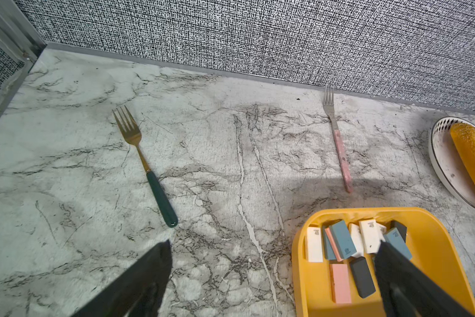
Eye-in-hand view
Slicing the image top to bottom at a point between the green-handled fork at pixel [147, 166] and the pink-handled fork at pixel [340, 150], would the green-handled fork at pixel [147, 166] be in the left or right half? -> left
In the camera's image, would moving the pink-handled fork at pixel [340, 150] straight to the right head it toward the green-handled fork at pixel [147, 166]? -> no
